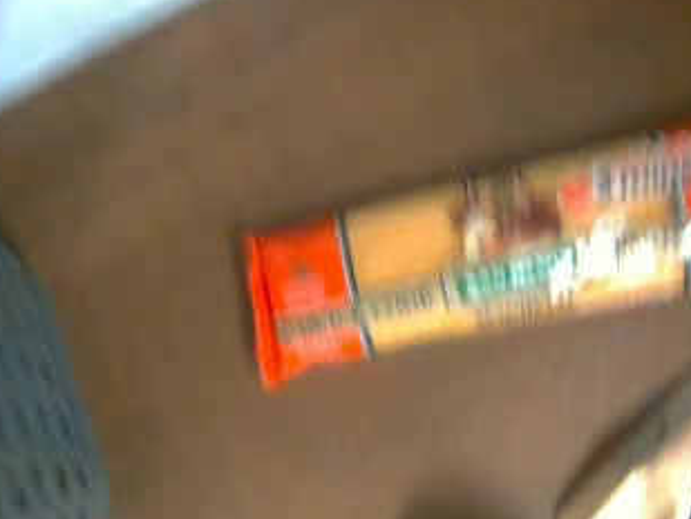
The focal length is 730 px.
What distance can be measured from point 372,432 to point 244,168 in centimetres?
18.8

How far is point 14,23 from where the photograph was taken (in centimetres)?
45.9

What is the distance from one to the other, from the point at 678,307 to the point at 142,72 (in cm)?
37.9

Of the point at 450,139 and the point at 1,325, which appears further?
the point at 450,139

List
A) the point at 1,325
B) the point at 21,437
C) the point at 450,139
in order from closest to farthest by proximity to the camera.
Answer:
the point at 21,437
the point at 1,325
the point at 450,139

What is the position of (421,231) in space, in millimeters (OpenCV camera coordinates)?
(43, -16, 418)

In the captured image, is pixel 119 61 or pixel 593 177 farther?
pixel 119 61

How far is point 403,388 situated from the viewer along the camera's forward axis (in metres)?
0.438

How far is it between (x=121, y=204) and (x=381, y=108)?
18.8 cm

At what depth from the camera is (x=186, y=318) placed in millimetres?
470

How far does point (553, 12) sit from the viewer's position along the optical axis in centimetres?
45.7

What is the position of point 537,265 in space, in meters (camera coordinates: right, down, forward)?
(0.105, 0.003, 0.401)

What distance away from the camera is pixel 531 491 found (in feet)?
1.363

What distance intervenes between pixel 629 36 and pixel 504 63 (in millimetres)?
76

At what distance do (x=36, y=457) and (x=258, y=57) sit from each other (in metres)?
0.286

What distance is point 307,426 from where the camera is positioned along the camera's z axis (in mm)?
445

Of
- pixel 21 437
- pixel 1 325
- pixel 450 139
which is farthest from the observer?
pixel 450 139

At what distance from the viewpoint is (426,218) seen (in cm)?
41.9

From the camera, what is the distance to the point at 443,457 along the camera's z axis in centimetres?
42.7

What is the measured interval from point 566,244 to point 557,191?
31 mm

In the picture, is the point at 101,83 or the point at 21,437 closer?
the point at 21,437

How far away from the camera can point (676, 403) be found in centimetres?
40.6

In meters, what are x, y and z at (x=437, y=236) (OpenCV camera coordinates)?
(0.052, -0.013, 0.415)
